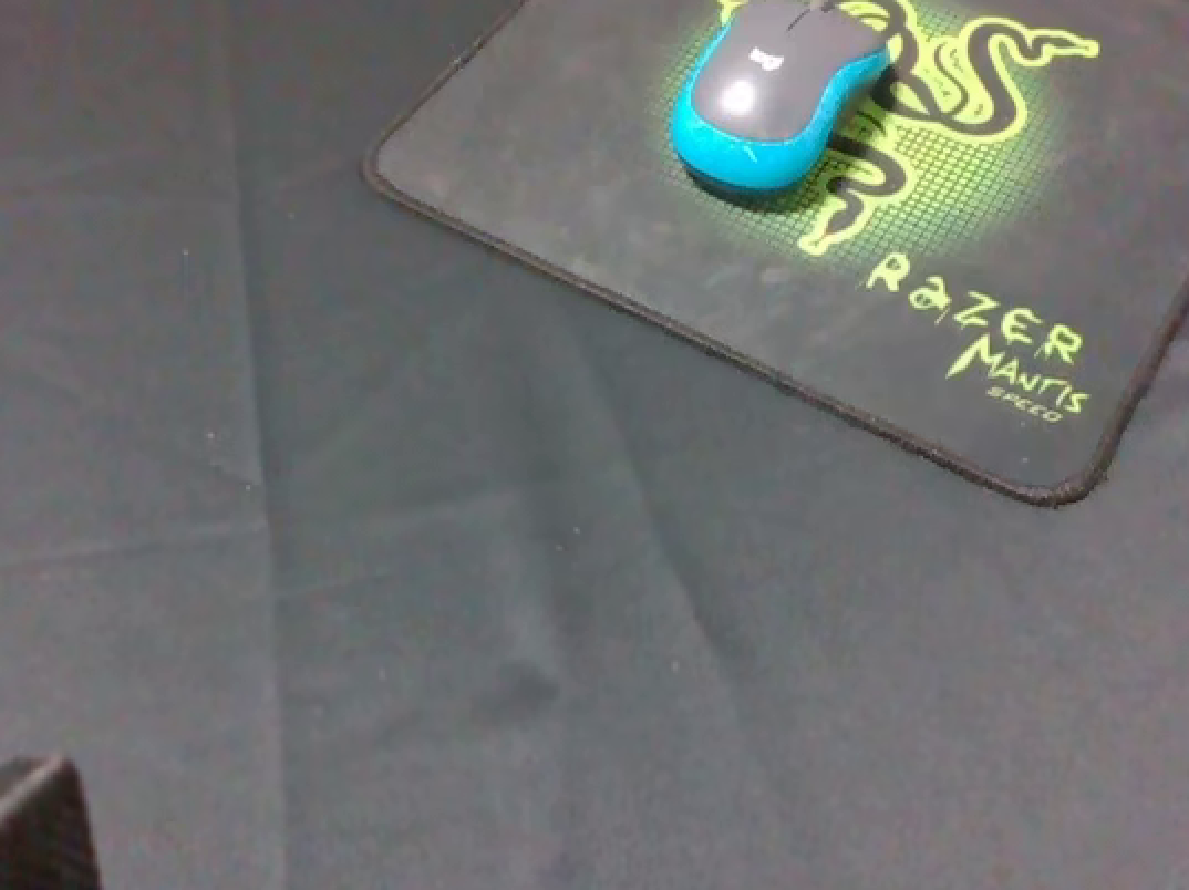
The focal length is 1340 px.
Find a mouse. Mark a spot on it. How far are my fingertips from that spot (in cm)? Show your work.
Where the fingertips would meet: pixel (635, 834), depth ≈ 12.4 cm
Mouse: pixel (778, 94), depth ≈ 44.4 cm
Forward = object depth − fingertip depth = 44.4 − 12.4 = 32.0 cm
Right of the fingertips ≈ 5.6 cm
Down from the fingertips ≈ -16.6 cm
Straight-line distance = √(forward² + right² + down²) = √(32.0² + 5.6² + (-16.6)²) = 36.5 cm
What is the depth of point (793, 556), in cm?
39.1
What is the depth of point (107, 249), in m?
0.454
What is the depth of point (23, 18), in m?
0.520
